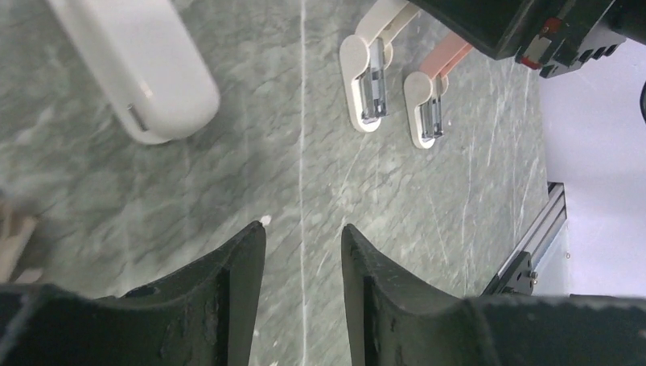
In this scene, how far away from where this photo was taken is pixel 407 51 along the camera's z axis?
0.294 meters

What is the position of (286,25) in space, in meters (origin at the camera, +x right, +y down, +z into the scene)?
(-0.022, -0.096, 0.213)

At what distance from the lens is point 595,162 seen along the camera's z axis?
55.0 centimetres

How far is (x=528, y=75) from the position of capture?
475 mm

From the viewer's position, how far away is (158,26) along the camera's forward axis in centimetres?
12.1

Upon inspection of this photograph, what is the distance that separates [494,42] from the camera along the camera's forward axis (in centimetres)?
15.0

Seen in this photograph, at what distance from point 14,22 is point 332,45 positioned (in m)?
0.168

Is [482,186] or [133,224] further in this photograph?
[482,186]

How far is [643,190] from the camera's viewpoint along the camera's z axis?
523 mm

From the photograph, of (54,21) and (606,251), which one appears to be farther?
(606,251)

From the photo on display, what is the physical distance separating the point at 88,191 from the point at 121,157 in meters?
0.020

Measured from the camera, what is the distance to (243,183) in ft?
0.649

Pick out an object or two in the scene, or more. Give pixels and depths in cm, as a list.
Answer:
- white stapler [145, 74]: 11.7 cm

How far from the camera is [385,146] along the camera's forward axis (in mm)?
280

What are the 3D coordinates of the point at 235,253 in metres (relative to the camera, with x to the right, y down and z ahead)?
(-0.026, 0.021, 0.103)

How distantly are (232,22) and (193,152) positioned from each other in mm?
75

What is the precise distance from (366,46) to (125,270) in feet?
0.603
